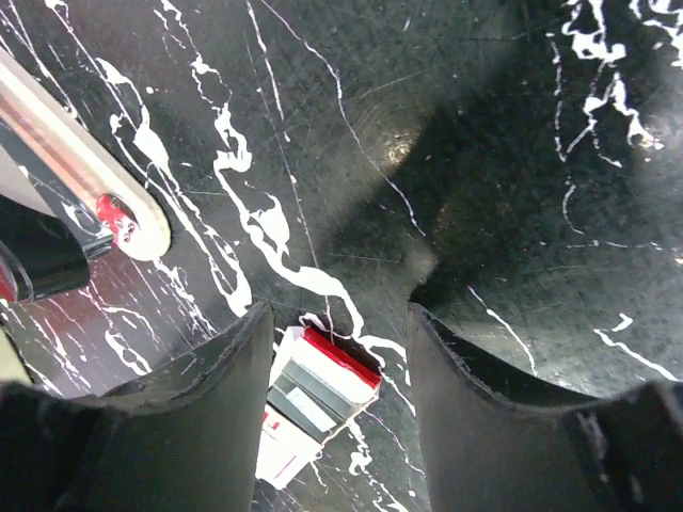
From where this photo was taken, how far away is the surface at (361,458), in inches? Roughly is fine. 8 inches.
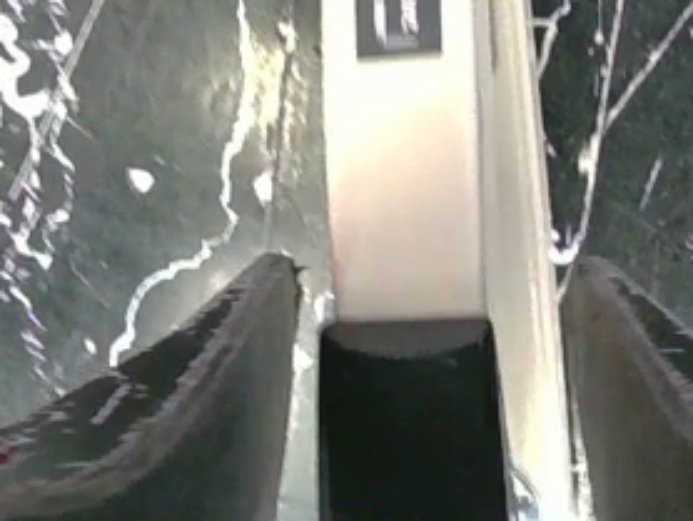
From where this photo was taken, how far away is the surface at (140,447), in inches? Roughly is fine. 3 inches.
